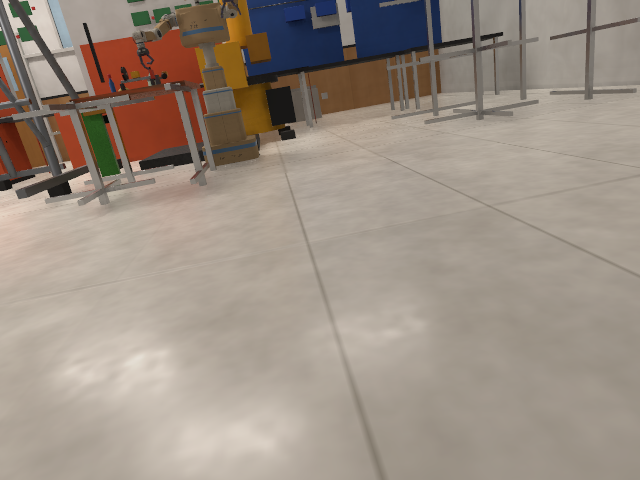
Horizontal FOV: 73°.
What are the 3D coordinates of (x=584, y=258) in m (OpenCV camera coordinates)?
(0.679, 0.047, 1.105)

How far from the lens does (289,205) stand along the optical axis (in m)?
2.167

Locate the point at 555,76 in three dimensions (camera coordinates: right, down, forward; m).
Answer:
(3.201, -2.223, 5.857)

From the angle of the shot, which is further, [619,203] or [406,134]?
[406,134]

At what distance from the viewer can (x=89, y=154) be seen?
3.019 metres

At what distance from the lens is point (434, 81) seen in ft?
16.346

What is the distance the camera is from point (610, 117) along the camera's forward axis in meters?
3.007

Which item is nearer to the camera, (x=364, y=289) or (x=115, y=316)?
(x=364, y=289)

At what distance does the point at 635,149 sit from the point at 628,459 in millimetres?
1996

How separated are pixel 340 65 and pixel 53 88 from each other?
19.966 ft

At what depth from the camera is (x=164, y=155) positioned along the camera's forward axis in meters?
4.855

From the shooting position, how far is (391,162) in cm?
279.8

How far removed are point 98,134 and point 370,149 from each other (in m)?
2.786

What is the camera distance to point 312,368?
86.0 centimetres

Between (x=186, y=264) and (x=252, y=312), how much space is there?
1.828 ft

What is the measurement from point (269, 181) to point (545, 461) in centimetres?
249.8

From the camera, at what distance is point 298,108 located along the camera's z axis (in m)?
7.424

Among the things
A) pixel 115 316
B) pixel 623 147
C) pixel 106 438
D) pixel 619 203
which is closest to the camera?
pixel 106 438

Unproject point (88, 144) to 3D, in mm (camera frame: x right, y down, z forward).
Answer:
(-1618, -667, 3011)

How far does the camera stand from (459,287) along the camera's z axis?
1.072 meters

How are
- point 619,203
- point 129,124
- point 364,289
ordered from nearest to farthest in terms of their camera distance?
1. point 364,289
2. point 619,203
3. point 129,124

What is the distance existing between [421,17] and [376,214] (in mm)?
5945
